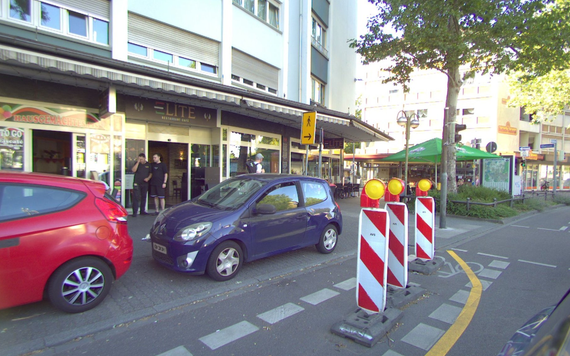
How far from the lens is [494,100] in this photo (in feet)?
96.3

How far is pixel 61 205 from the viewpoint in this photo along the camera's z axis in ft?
10.6

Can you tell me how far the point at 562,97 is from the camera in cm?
2277

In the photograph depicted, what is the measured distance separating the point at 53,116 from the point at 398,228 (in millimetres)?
9508

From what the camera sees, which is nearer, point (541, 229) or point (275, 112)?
point (541, 229)

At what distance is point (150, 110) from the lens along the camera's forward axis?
30.3ft

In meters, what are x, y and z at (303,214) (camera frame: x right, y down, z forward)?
(0.33, 0.61, 5.40)

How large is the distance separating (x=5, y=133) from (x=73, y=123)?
54.1 inches

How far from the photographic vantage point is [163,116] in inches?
373

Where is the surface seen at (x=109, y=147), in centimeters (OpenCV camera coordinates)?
(-488, -82, 847)

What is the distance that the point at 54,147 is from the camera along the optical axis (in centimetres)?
1245

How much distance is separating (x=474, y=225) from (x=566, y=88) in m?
20.4

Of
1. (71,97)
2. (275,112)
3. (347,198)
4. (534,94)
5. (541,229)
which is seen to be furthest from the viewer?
(534,94)

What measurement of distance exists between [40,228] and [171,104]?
7.32 metres

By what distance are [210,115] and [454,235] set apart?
809cm

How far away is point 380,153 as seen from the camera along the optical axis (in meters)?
32.2

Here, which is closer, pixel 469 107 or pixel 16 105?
pixel 16 105

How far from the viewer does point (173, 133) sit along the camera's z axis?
10478mm

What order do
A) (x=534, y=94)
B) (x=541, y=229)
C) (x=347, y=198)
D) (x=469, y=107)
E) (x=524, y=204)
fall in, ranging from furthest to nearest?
(x=469, y=107)
(x=534, y=94)
(x=347, y=198)
(x=524, y=204)
(x=541, y=229)

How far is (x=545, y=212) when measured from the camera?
12.4m

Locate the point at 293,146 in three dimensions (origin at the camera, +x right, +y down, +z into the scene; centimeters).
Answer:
(38, -144, 1462)

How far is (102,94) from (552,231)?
1242 cm

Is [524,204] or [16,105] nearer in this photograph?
[16,105]
